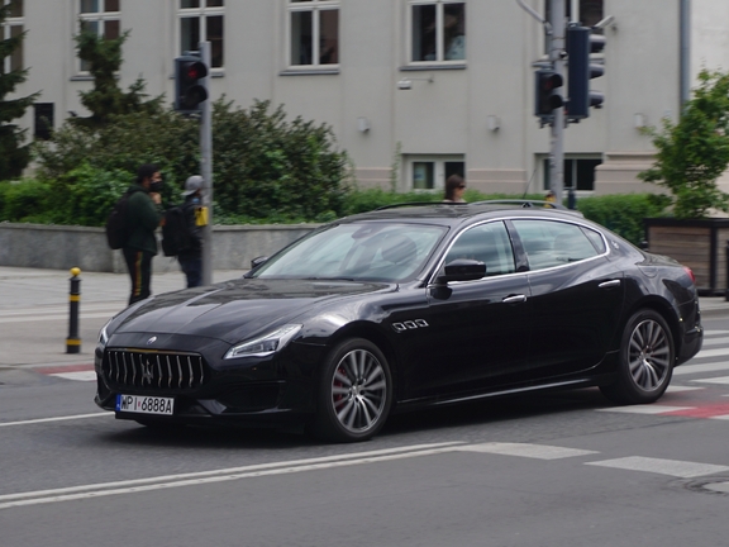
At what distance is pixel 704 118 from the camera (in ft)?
69.4

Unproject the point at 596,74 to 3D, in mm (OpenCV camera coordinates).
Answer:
(3141, -2696, 19607)

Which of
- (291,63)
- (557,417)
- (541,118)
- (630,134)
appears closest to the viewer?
(557,417)

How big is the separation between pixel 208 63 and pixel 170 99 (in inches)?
940

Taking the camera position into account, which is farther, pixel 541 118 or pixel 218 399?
pixel 541 118

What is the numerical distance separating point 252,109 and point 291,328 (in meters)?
19.9

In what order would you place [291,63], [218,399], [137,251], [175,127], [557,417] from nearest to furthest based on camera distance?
[218,399] < [557,417] < [137,251] < [175,127] < [291,63]

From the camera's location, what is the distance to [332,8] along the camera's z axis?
37.4 meters

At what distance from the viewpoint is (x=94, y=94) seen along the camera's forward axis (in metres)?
35.2

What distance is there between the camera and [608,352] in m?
10.6

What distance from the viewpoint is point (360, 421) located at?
8.97 m

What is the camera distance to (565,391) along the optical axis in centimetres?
1145

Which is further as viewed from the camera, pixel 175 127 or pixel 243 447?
pixel 175 127

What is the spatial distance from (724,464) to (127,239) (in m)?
9.32

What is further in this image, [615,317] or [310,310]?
[615,317]

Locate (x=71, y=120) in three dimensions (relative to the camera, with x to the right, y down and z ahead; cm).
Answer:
(-636, -331, 3146)

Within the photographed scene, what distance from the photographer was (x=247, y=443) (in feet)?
29.7

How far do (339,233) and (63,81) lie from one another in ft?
111

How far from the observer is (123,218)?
637 inches

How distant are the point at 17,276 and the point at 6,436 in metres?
14.9

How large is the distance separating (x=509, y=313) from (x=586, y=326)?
83cm

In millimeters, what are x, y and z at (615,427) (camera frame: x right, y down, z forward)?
(1691, 1035, 9756)

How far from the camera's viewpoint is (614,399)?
10.9 metres
